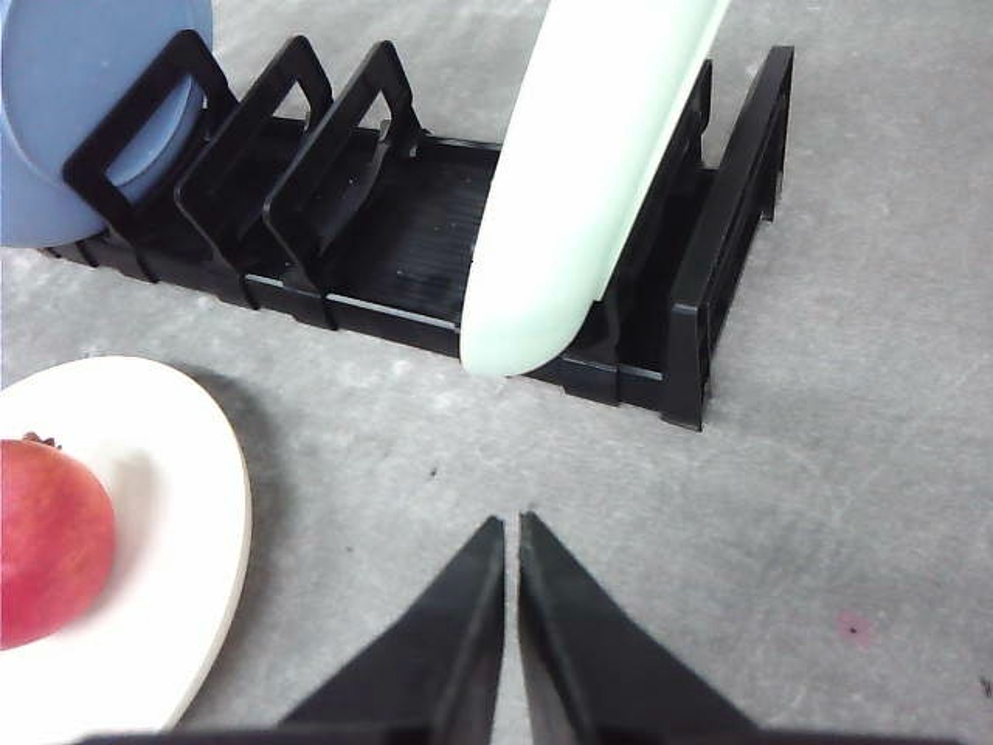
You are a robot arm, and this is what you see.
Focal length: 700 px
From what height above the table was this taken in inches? 9.8
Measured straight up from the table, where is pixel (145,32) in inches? 3.5
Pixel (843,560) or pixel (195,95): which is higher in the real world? pixel (195,95)
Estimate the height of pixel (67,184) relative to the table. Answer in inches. 2.7
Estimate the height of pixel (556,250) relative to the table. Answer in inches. 4.8
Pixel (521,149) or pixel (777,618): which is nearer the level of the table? pixel (777,618)
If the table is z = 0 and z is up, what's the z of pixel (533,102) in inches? 6.2
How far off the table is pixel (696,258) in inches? 2.9
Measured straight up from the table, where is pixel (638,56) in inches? 6.1
